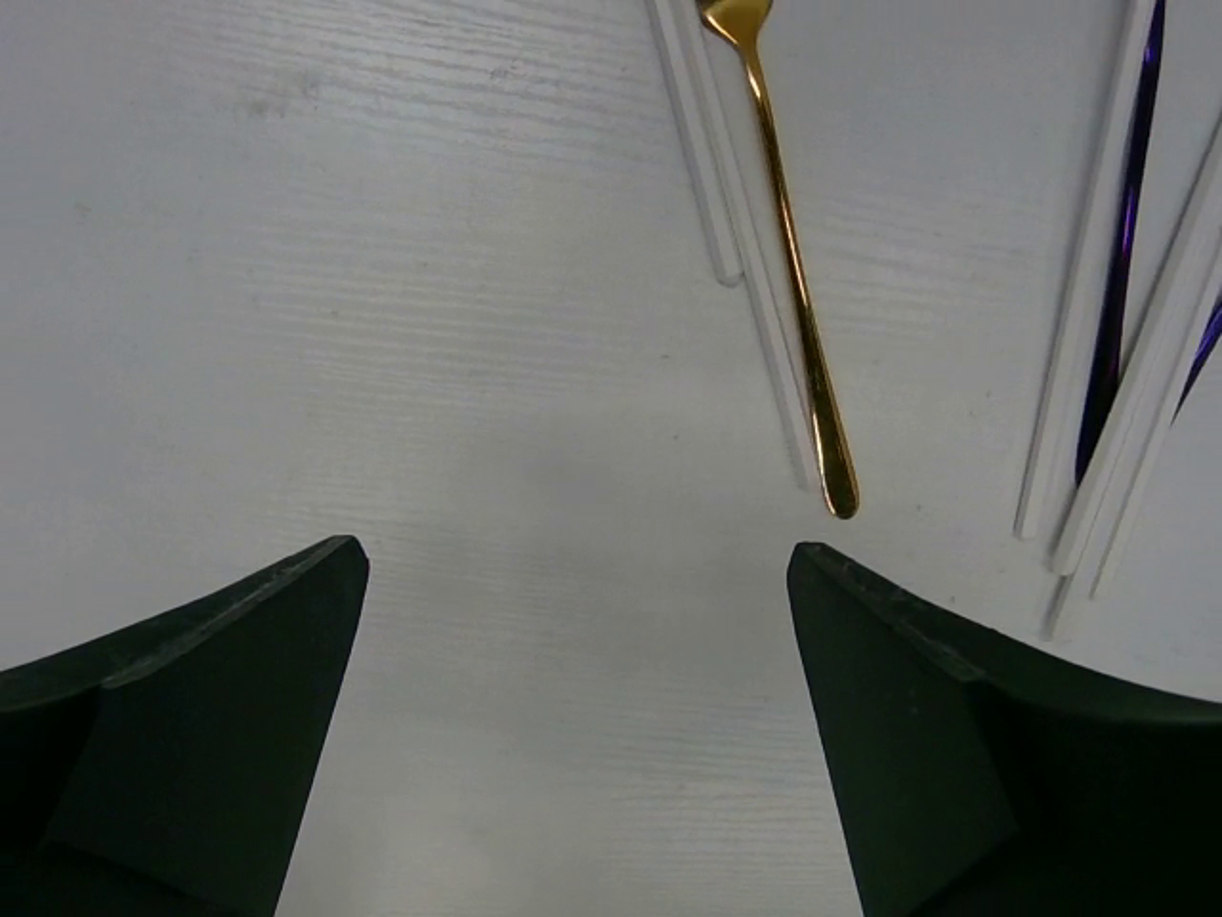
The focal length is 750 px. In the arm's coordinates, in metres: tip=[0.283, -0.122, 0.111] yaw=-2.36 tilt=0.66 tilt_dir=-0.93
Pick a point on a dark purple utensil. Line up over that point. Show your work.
Dark purple utensil: at (1104, 371)
Spot straight below the gripper: (556, 455)
Error right in the picture ≈ 0.182 m
Error up in the picture ≈ 0.026 m
Picture right, in the arm's axes = (cos(yaw), sin(yaw)) = (cos(-2.36), sin(-2.36)) = (-0.710, -0.704)
Picture up, in the arm's axes = (-sin(yaw), cos(yaw)) = (0.704, -0.710)
Move = error right × picture right + error up × picture up = 0.182 × (-0.710, -0.704) + 0.026 × (0.704, -0.710) = (-0.111, -0.147) m
Goal = tip + move = (0.283, -0.122) + (-0.111, -0.147) = (0.172, -0.269) m
Distance to move = √((-0.111)² + (-0.147)²) = 0.184 m
Lined up before the move (within 0.02 m)? 0.184 ≥ 0.02, so no
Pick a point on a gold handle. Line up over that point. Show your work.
Gold handle: at (837, 476)
Spot straight below the gripper: (556, 455)
Error right in the picture ≈ 0.094 m
Error up in the picture ≈ -0.009 m
Picture right, in the arm's axes = (cos(yaw), sin(yaw)) = (cos(-2.36), sin(-2.36)) = (-0.710, -0.704)
Picture up, in the arm's axes = (-sin(yaw), cos(yaw)) = (0.704, -0.710)
Move = error right × picture right + error up × picture up = 0.094 × (-0.710, -0.704) + (-0.009) × (0.704, -0.710) = (-0.073, -0.060) m
Goal = tip + move = (0.283, -0.122) + (-0.073, -0.060) = (0.210, -0.182) m
Distance to move = √((-0.073)² + (-0.060)²) = 0.094 m
Lined up before the move (within 0.02 m)? 0.094 ≥ 0.02, so no
